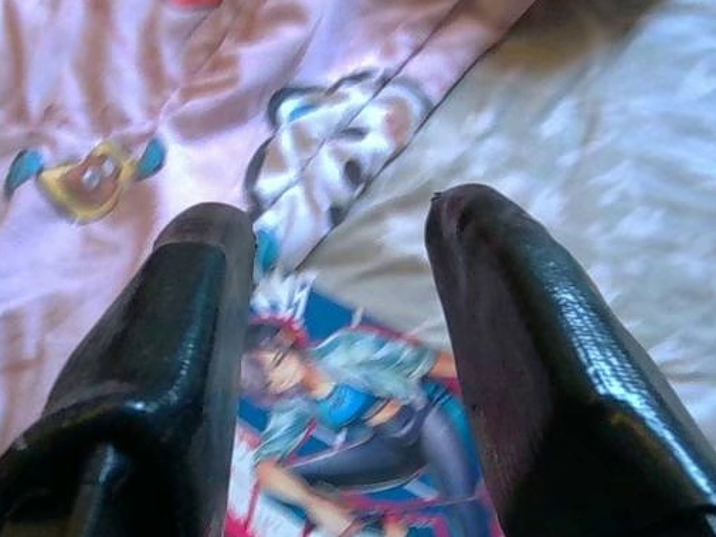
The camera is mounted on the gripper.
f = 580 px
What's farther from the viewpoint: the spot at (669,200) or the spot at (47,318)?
The spot at (669,200).
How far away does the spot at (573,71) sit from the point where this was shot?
477 mm.
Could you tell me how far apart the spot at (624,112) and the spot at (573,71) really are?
57 mm.
